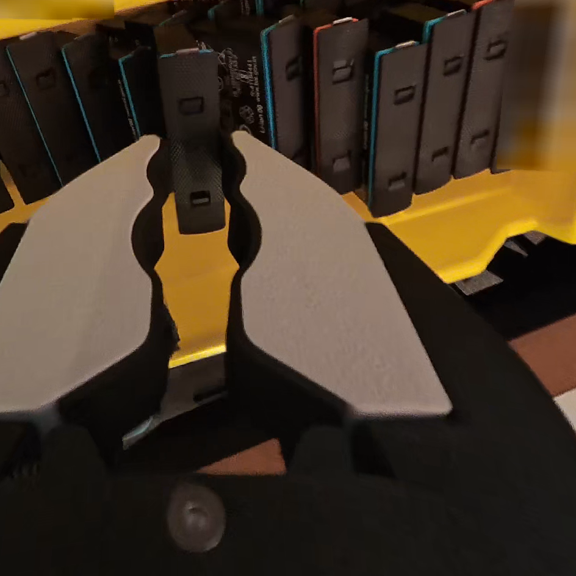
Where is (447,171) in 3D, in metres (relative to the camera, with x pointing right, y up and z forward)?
(0.048, 0.039, 0.160)

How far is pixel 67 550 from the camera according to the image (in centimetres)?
5.1

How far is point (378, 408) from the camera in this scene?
2.83 inches

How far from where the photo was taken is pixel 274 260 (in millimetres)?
88

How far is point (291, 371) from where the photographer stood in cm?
7.3

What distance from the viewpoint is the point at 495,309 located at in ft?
1.07

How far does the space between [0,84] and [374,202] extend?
0.12 metres

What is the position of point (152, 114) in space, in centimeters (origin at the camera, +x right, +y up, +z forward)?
(-4.3, 5.6, 14.4)

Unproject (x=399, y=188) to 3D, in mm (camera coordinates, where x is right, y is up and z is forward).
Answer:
(33, 33, 158)

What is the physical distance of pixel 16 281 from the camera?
0.252ft

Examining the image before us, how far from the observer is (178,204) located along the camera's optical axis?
0.14m

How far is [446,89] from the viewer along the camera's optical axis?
0.449 feet

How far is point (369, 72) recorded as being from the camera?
0.429 ft
